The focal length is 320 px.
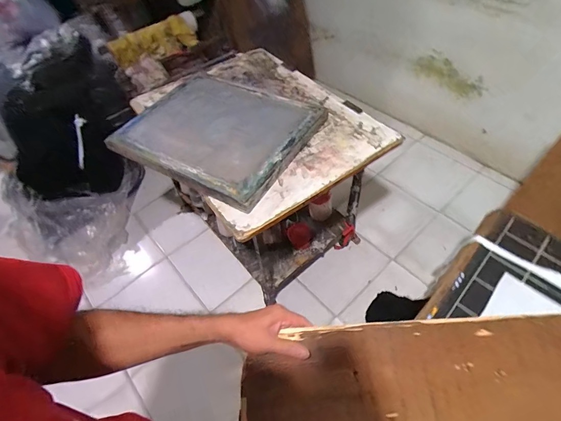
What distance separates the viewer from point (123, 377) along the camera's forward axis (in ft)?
4.36

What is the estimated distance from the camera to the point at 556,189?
1.23 meters

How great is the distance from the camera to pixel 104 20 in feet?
6.24

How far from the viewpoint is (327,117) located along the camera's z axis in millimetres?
1090

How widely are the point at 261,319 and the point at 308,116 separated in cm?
72.1

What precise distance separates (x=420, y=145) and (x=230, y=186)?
1513 mm

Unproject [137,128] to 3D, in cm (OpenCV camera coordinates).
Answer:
(-46.9, -26.9, 105.9)

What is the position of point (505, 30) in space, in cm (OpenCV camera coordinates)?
(104.9, -83.9, 150.6)

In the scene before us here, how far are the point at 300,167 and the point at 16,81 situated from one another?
1640 mm

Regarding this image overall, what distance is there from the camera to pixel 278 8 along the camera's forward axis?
2.24 meters

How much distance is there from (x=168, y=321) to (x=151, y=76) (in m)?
1.19

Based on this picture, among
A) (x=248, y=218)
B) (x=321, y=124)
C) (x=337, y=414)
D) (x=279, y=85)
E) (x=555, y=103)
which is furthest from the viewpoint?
(x=555, y=103)

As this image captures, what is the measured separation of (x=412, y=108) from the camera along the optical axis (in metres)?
2.10

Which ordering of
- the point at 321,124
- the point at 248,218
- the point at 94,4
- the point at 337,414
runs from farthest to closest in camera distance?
the point at 94,4
the point at 321,124
the point at 248,218
the point at 337,414

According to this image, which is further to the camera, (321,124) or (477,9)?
(477,9)

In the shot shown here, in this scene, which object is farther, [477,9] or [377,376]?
[477,9]

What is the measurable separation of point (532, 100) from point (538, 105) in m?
0.03

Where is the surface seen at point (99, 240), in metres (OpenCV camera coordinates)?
(-0.949, 0.160, 1.694)

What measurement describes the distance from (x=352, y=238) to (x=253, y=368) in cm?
124.4

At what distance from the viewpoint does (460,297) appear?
0.85m

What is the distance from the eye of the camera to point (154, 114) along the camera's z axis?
1.10 m

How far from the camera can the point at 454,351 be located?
1.707 ft
